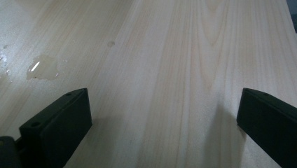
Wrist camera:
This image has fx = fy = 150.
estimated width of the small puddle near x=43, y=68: 2.1 centimeters
